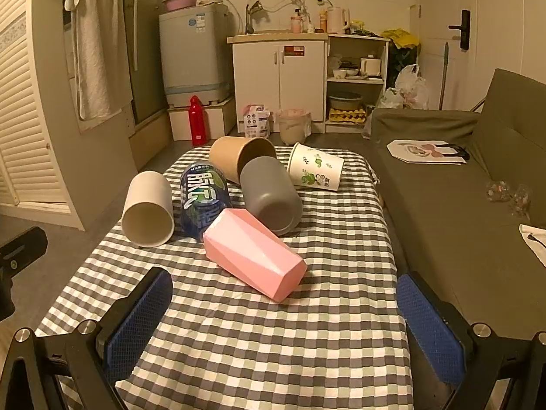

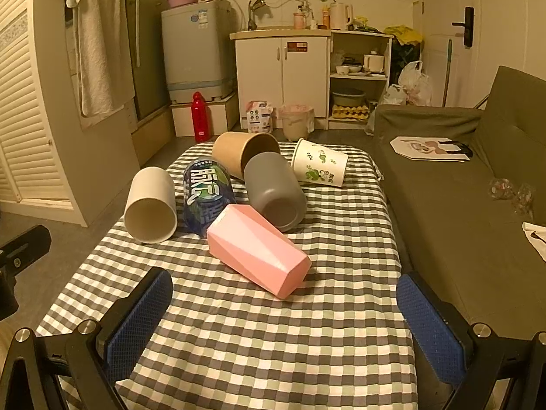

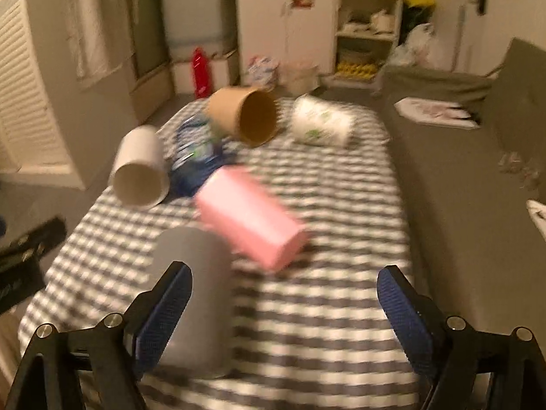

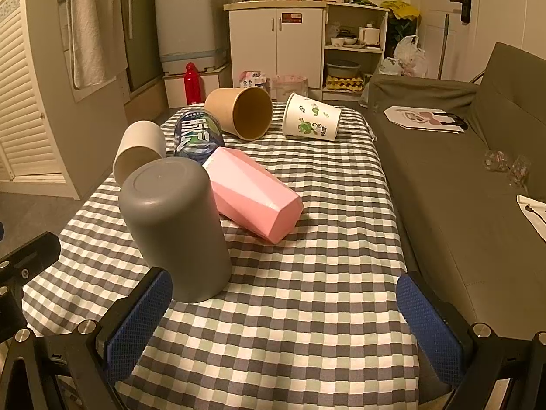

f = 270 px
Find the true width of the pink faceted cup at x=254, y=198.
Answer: 5.8 cm.
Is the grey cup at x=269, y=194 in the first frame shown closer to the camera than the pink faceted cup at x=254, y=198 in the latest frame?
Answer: No.
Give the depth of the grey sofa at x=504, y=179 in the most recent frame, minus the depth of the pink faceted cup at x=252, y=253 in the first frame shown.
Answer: 44.1 cm.
